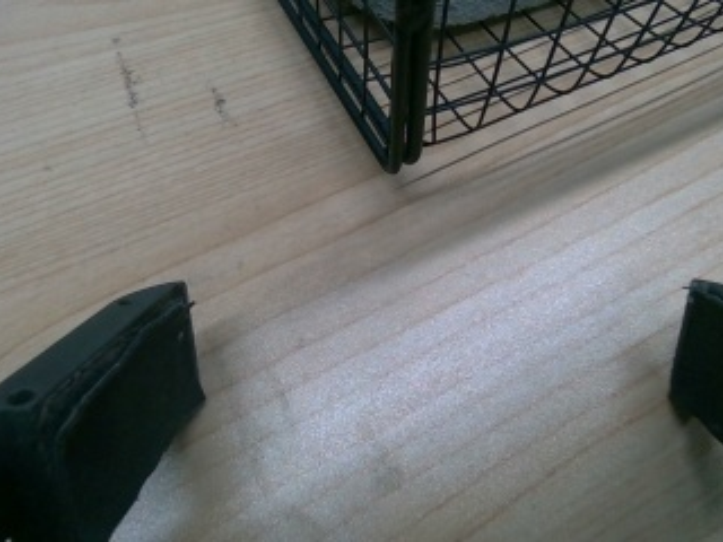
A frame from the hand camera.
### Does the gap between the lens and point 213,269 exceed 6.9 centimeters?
Yep

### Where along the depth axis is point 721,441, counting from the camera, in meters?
0.079 meters

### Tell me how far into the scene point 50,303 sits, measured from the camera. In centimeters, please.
10.9 centimeters

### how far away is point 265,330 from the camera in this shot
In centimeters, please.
10.4 centimeters

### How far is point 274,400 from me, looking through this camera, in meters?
0.097 meters

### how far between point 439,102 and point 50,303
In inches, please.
4.1 inches

